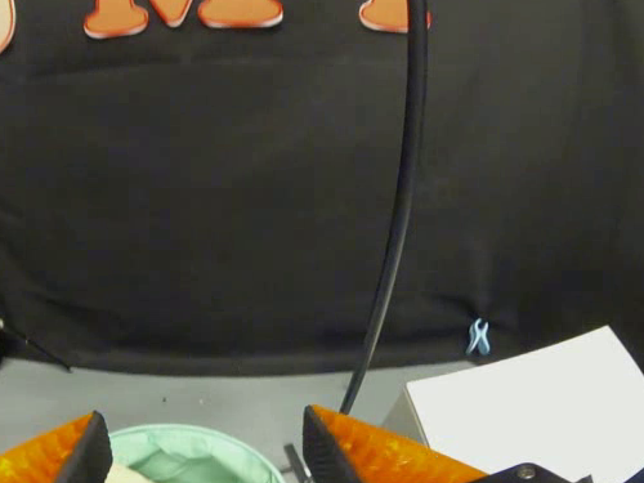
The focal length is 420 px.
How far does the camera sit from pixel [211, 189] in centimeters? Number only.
84.3

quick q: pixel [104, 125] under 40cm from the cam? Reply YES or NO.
NO

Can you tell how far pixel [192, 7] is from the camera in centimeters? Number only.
58.7

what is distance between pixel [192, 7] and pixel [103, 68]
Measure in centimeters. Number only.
21.9

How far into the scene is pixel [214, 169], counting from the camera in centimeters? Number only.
81.3

